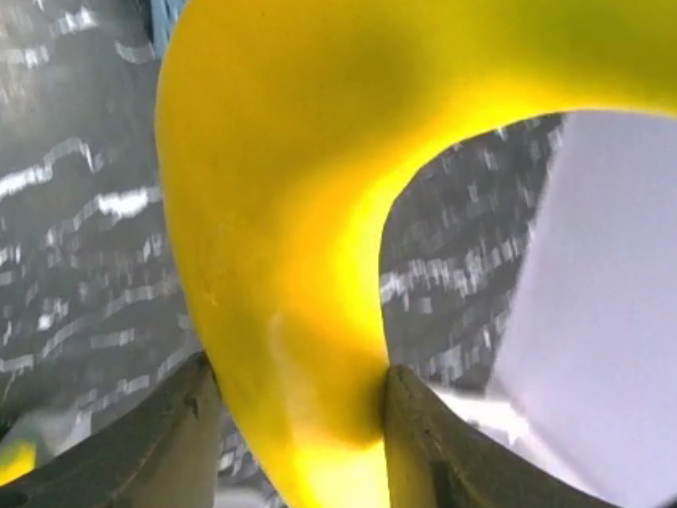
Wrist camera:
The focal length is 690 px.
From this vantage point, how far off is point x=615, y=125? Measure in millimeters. 533
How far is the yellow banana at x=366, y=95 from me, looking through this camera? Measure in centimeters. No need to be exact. 8
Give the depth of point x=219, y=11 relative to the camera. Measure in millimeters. 85
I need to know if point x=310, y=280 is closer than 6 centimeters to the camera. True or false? False.
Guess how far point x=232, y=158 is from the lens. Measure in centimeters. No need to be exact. 9
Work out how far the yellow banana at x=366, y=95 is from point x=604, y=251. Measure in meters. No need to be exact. 0.56
